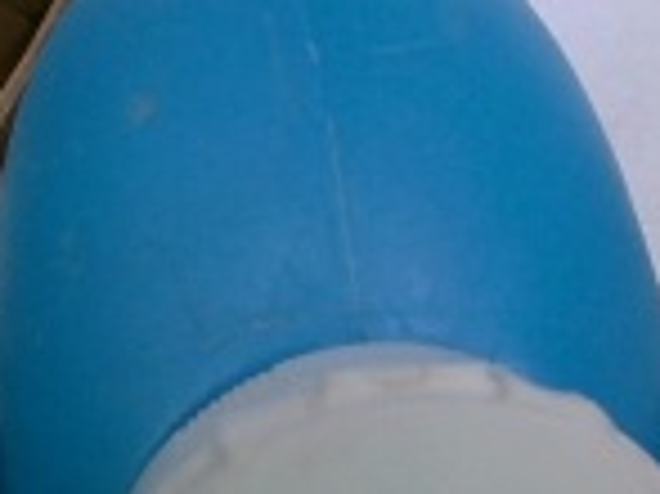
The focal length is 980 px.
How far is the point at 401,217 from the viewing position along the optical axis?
9.1 centimetres

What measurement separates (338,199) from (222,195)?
0.011 metres

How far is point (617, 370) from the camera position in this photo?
0.097 meters

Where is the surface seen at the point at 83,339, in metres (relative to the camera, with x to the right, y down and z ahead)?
(-0.023, 0.009, 0.088)

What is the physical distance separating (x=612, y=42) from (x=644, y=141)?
1.64 inches

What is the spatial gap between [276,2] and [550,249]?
0.123ft

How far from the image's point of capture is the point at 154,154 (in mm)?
93

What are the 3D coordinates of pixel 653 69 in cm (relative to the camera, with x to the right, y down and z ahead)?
(12.7, -7.0, 41.2)

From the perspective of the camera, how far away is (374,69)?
0.099 meters

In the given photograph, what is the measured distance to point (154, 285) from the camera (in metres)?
0.087

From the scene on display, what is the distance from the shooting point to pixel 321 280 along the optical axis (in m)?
0.087

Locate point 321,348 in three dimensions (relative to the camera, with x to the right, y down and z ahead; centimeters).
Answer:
(-0.1, 0.9, 8.4)

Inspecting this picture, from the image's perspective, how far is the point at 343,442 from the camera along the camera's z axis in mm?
67

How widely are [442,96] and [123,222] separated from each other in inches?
1.33

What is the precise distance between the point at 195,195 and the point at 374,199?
1.7 cm

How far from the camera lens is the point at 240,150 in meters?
0.092

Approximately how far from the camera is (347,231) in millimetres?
89
